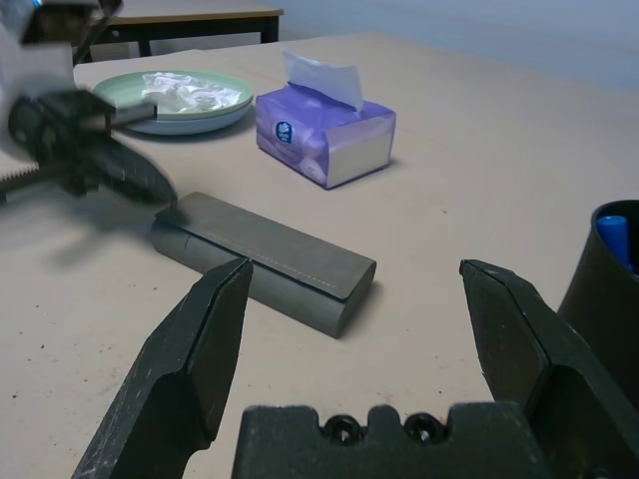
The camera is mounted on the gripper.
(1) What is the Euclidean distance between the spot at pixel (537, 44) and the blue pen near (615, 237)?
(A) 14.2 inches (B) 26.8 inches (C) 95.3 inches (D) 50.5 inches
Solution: D
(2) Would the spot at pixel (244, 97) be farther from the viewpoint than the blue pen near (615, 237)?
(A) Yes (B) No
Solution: A
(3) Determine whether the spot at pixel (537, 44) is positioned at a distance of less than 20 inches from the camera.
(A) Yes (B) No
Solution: B
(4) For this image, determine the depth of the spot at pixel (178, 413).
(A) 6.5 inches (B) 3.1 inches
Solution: B
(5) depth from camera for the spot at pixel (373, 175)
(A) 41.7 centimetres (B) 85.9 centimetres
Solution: A
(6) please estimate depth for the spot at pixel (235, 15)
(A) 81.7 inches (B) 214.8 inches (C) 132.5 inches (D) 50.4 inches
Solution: D
